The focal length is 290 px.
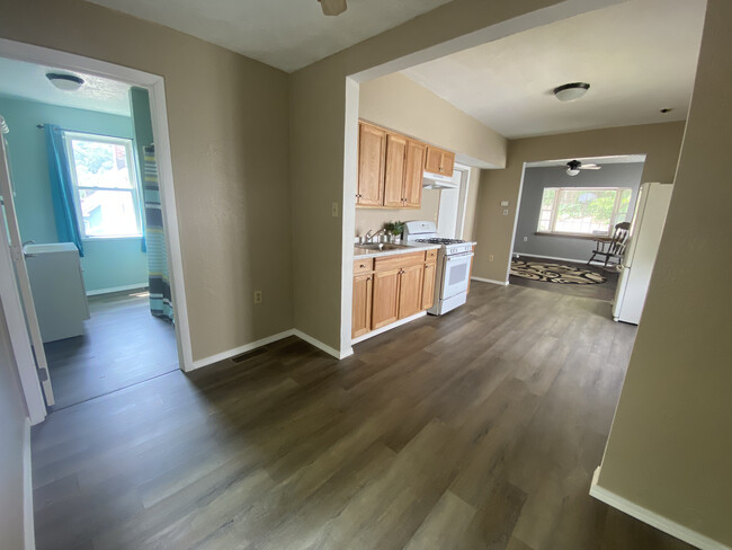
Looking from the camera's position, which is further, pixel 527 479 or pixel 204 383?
pixel 204 383

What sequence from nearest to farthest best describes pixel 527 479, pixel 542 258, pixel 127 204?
1. pixel 527 479
2. pixel 127 204
3. pixel 542 258

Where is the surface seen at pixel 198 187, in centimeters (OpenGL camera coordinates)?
(-127, 67, -222)

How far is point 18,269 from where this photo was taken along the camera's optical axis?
1745mm

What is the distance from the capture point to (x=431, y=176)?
391 cm

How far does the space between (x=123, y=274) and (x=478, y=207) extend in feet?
20.3

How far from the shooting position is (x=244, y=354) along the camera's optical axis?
8.84ft

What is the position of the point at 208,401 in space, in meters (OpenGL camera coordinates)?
(-1.10, -0.89, -2.04)

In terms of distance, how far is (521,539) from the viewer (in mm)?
1249

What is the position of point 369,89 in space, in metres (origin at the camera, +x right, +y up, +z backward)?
(0.04, 1.72, -2.71)

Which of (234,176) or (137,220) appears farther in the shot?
(137,220)

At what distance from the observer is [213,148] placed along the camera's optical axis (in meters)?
2.25

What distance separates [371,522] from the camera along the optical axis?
51.2 inches

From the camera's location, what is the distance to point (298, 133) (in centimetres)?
264

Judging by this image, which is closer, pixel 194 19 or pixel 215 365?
pixel 194 19

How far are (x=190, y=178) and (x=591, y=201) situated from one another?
9.45m

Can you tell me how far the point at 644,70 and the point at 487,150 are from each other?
213 centimetres

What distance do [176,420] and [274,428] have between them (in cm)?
64

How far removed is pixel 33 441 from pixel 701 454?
334 centimetres

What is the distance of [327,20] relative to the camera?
1786 millimetres

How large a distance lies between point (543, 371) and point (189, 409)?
2.84 meters

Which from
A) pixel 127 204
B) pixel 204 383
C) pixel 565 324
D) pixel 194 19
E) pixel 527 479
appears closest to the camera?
pixel 527 479

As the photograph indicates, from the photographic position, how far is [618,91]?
10.0ft
